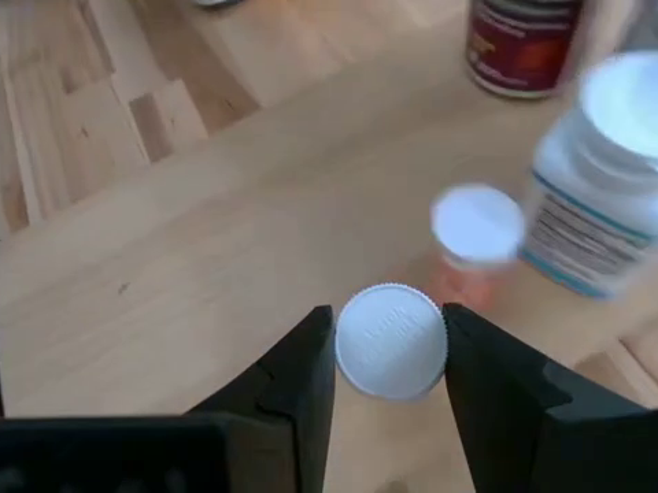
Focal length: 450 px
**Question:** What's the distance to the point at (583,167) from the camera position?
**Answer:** About 12.3 cm from the camera.

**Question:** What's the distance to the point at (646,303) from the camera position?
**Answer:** About 16.5 cm from the camera.

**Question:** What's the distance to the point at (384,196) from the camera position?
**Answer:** About 20.7 cm from the camera.

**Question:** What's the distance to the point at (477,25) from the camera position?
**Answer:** About 20.4 cm from the camera.

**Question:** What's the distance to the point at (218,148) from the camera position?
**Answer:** About 23.9 cm from the camera.

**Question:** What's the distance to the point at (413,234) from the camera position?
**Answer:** About 19.4 cm from the camera.

